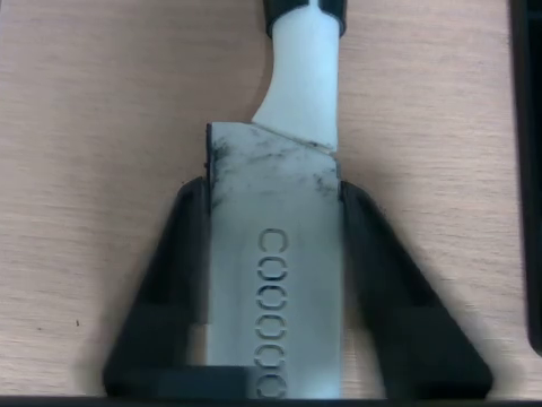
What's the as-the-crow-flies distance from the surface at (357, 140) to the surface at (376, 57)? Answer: 39 mm
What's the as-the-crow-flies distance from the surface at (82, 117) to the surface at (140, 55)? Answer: 36 mm
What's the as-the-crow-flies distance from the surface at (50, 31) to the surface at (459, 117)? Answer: 180 mm
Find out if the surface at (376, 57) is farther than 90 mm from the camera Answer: Yes
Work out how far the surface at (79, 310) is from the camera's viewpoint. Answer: 135 mm
